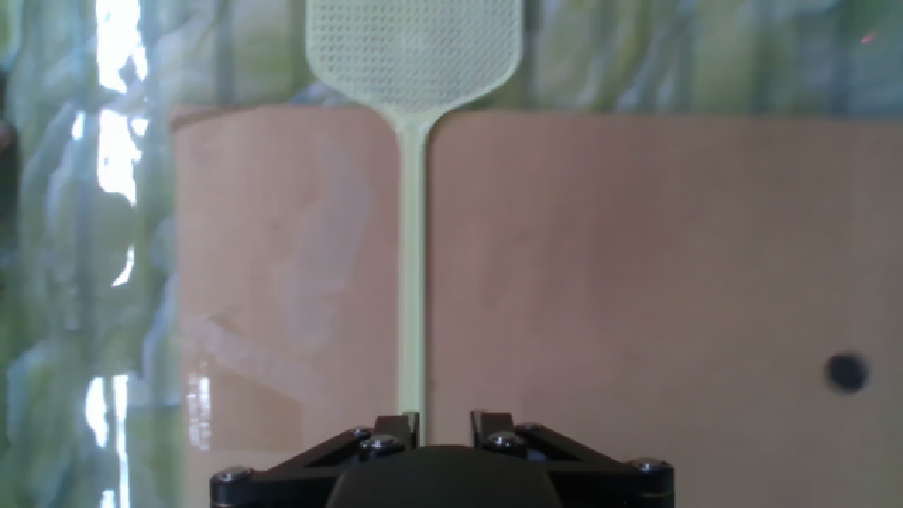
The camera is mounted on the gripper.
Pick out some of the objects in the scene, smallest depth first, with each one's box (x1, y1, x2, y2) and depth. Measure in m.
1. brown cardboard sheet: [174, 106, 903, 508], 0.315 m
2. black round object: [827, 353, 869, 394], 0.318 m

